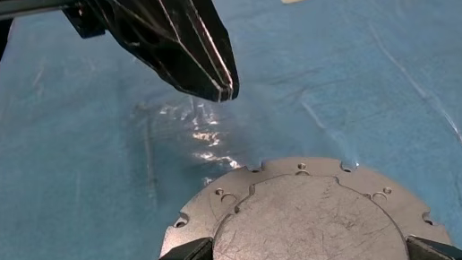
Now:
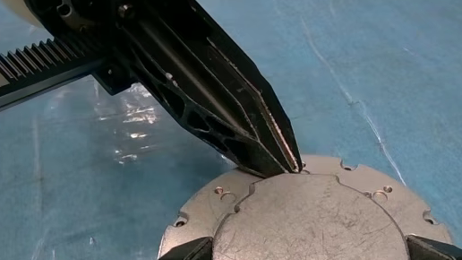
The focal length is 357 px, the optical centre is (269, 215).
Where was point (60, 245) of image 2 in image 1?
hidden
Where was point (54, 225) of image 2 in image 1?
[169, 214]
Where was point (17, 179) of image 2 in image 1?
[137, 179]
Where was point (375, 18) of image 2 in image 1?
[444, 19]
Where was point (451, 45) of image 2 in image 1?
out of view
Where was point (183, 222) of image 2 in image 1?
on the gripper
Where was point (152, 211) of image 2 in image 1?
hidden
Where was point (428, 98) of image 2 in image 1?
out of view
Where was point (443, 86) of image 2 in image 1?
out of view
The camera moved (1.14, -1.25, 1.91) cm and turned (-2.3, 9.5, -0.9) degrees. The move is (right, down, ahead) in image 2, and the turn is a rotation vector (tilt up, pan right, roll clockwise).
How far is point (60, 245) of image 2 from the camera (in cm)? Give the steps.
Match in image 1: hidden, so can't triangulate
Depth ≈ 14.0 cm
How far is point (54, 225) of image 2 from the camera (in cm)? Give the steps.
Match in image 1: (169, 214)
Lens distortion: small
With the camera's turn undone = (169, 214) rotated by (2.3, -9.5, 0.9) degrees = (101, 197)
Disparity in x = 101 - 54 = 47 px
Pixels from centre = 101 - 269 = -168 px
Depth = (focal length · move right - pixels from centre · move ahead) / disparity = (357 · 1.14 - (-168) · 1.91) / 47 = (406.98 - (-320.88)) / 47 = 727.86 / 47 = 15.5 cm
